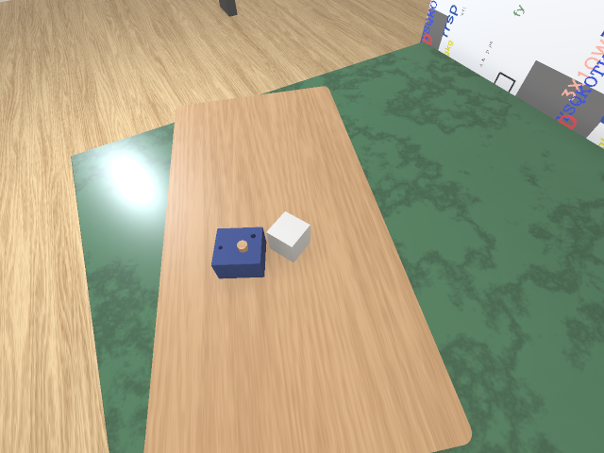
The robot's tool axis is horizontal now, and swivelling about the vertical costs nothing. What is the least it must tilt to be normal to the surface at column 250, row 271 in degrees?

About 0°.

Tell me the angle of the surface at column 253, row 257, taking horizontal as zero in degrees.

About 0°.

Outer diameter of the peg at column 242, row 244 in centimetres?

About 1.4 centimetres.

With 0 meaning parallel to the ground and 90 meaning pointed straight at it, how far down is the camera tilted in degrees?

About 55°.

